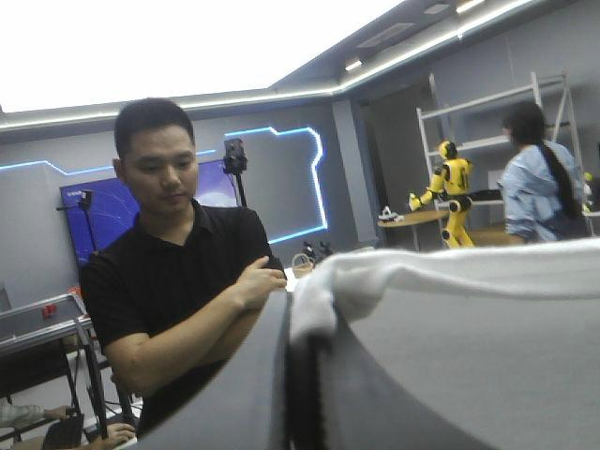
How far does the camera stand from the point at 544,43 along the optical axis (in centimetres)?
430.8

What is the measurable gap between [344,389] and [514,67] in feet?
16.83

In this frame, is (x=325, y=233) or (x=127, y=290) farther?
(x=325, y=233)

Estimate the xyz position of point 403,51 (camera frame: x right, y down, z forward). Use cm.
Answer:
(115.2, -162.2, 500.1)

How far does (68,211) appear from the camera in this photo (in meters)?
4.83

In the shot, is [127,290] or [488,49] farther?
[488,49]

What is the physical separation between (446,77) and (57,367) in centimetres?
454.6

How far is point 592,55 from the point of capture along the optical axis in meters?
4.01

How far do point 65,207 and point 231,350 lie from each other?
14.720 feet

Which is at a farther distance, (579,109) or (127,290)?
(579,109)

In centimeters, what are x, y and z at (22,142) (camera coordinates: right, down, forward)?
(-280.1, -60.4, 478.9)

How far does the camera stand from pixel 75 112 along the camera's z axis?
473.2 centimetres

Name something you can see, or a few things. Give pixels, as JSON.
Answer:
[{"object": "T-shirt", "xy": [450, 267]}]

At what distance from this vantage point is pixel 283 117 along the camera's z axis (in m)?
5.89

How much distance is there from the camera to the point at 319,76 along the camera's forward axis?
18.753ft

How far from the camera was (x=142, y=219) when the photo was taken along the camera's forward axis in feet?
3.47

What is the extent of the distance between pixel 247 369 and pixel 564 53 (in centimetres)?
495.0

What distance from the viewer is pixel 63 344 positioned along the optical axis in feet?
9.90
